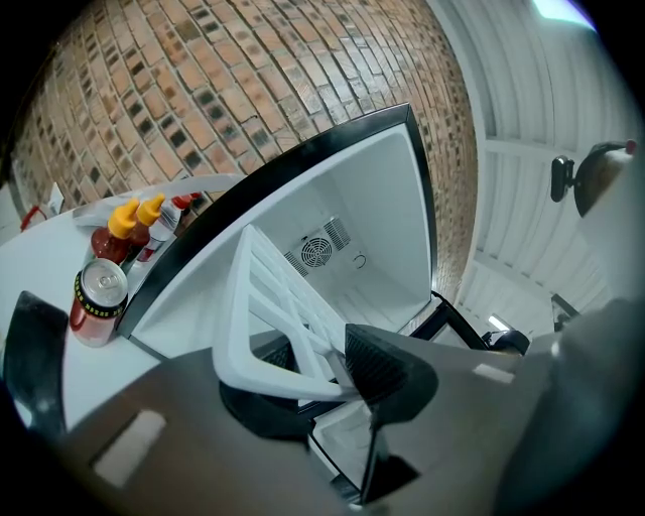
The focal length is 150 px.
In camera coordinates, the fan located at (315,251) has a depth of 378 mm.
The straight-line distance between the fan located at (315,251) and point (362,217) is 139 mm.
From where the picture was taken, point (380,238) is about 339 mm away.
